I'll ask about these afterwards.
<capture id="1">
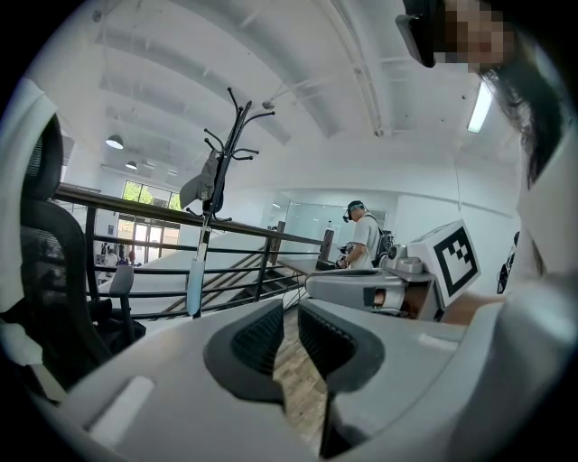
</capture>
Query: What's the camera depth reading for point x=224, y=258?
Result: Close to 2.61 meters.
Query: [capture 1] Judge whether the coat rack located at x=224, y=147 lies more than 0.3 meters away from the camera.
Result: yes
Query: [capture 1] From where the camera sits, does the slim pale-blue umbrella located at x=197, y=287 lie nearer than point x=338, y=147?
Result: yes
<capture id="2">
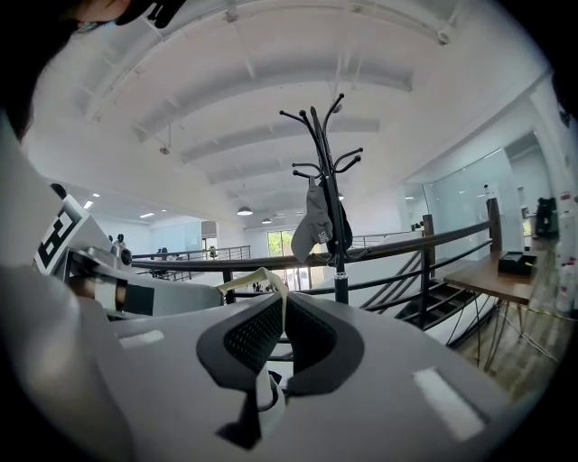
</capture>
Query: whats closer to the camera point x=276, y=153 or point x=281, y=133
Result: It's point x=281, y=133.
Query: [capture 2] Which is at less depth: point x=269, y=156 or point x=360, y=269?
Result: Pretty sure it's point x=360, y=269.
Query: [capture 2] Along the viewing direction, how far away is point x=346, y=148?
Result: Depth: 3.60 meters.
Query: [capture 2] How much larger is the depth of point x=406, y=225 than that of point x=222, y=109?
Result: Point x=406, y=225 is 1.05 meters farther back.
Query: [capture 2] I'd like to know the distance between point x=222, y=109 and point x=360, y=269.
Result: Just about 3.99 meters.
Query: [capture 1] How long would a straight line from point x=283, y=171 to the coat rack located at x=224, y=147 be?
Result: roughly 3.30 meters
